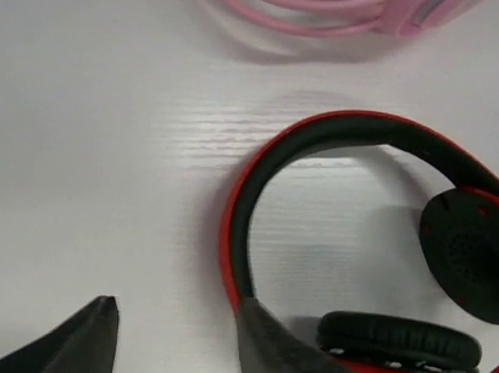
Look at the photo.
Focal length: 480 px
[request] Which edge of the image, left or right, is the red ear cup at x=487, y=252 closer to than the gripper is?
[reply] Right
[request] Going to the red ear cup and then back again, does the gripper move leftward first, in the camera's view?
[reply] No
